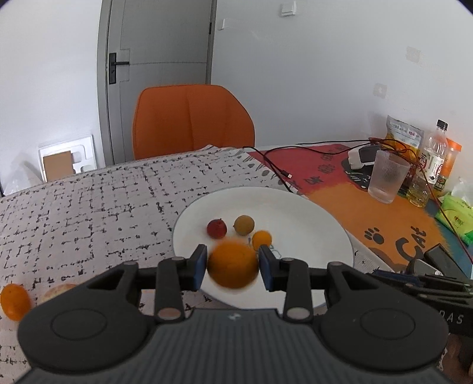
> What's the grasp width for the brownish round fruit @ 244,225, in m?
0.025 m.
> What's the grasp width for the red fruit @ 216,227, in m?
0.025 m.
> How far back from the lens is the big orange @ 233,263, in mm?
124 mm.
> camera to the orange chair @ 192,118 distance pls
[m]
0.771 m.
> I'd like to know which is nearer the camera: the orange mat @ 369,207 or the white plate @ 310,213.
The white plate.
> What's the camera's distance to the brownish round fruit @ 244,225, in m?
0.266 m.
